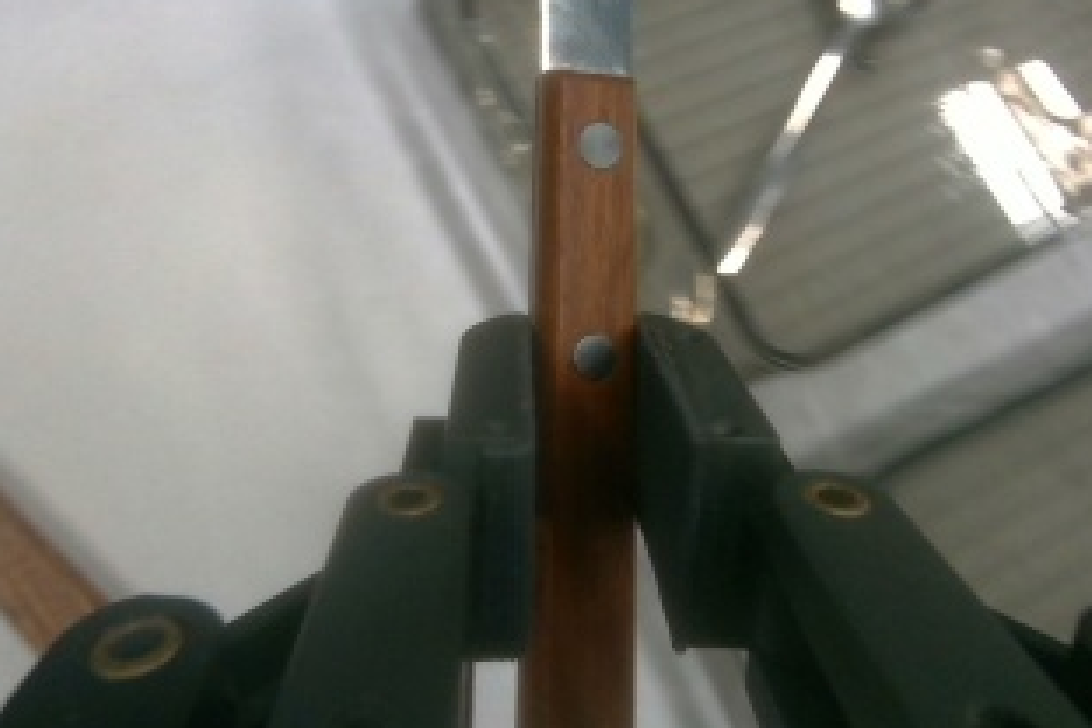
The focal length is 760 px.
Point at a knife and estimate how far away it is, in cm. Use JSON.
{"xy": [582, 222], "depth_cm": 8.7}
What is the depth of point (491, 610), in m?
0.070
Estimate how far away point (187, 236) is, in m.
0.201
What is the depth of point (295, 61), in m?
0.220
